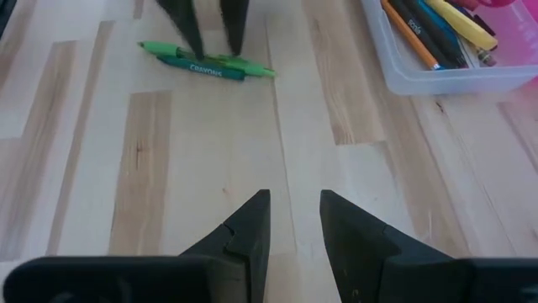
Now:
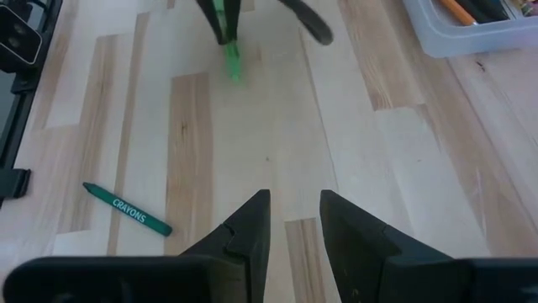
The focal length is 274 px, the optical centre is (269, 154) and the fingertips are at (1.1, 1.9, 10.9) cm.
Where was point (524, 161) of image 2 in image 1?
[473, 206]
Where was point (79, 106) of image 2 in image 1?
[24, 118]
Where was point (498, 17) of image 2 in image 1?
[457, 60]
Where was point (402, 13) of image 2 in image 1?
[370, 47]
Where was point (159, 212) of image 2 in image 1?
[102, 240]
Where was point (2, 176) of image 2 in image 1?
out of view
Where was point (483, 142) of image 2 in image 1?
[437, 185]
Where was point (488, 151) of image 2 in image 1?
[441, 194]
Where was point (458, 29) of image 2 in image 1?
[420, 73]
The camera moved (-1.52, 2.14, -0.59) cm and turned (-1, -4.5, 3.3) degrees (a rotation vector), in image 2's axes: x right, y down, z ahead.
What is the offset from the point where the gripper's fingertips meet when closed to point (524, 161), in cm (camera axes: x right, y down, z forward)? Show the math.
In image 1: (473, 206)
Lens distortion: small
Without the rotation = (473, 206) rotated by (1, 4.5, -3.3) degrees = (511, 191)
Shift in y = 191 - 161 = 30 px
Pixels from centre = 191 - 154 = 37 px
Depth = (focal length * move down - pixels from centre * move ahead) / shift = (274 * 2.14 - 37 * (-0.59)) / 30 = (586.36 - (-21.83)) / 30 = 608.19 / 30 = 20.3 cm
Right of the camera ~ 19.1 cm
Down from the camera ~ 0.5 cm
From the fingertips = (right, down, depth) - fingertips = (19.1, 0.5, 20.3) - (1.1, 1.9, 10.9) = (18.0, -1.4, 9.4) cm
Between the fingers? no
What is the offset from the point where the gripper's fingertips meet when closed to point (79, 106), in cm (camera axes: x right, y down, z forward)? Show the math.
In image 1: (24, 118)
Lens distortion: small
Without the rotation = (24, 118) rotated by (1, 4.5, -3.3) degrees = (58, 128)
Shift in y = 128 - 106 = 22 px
Pixels from centre = 128 - 154 = -26 px
Depth = (focal length * move down - pixels from centre * move ahead) / shift = (274 * 2.14 - (-26) * (-0.59)) / 22 = (586.36 - 15.34) / 22 = 571.02 / 22 = 26.0 cm
Right of the camera ~ -18.3 cm
Down from the camera ~ -4.6 cm
From the fingertips = (right, down, depth) - fingertips = (-18.3, -4.6, 26.0) - (1.1, 1.9, 10.9) = (-19.4, -6.5, 15.1) cm
Between the fingers? no
